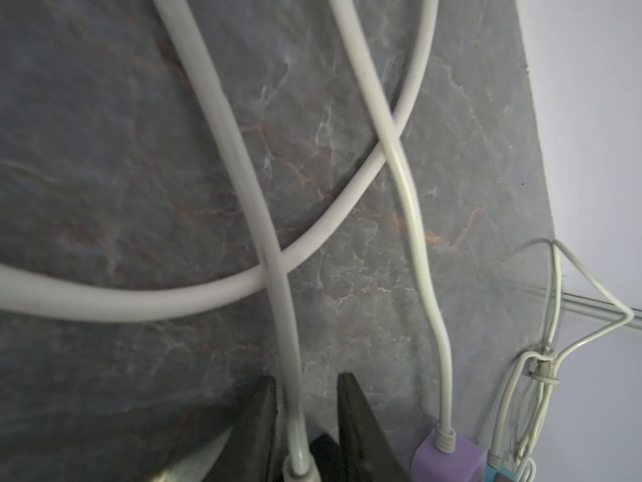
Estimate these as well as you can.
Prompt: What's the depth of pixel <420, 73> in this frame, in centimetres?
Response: roughly 12.5 cm

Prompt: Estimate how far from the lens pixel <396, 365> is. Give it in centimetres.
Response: roughly 16.1 cm

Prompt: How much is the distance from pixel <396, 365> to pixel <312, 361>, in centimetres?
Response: roughly 6.9 cm

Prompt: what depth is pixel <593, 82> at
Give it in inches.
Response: roughly 10.0 in

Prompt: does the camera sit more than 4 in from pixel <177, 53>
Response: no

